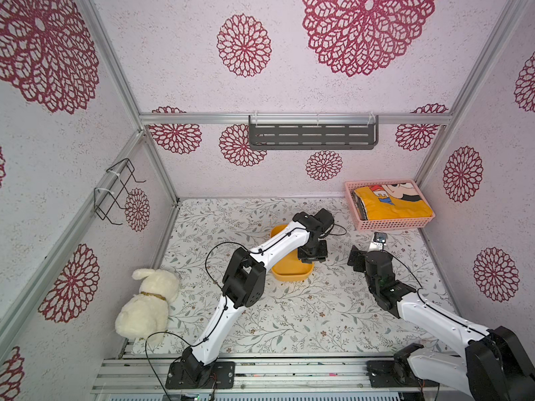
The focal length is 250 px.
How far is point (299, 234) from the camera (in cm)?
66.9
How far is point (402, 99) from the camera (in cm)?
92.0
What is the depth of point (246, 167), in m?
1.151
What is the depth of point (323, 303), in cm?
90.3
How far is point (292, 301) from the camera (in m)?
0.910
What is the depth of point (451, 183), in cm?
99.6
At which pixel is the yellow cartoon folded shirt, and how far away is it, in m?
(389, 201), 1.121 m
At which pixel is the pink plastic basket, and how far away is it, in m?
(360, 224), 1.070 m
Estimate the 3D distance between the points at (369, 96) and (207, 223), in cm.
84.9
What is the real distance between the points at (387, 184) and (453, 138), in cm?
31.3
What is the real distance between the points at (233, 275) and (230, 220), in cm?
58.0
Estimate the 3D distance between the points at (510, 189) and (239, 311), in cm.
86.0
